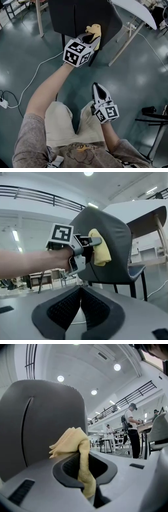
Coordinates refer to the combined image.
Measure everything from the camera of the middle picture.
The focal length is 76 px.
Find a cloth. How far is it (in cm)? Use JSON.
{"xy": [100, 247], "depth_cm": 29.5}
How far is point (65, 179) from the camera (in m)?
3.651
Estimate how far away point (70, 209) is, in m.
3.377
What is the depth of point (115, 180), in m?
4.438
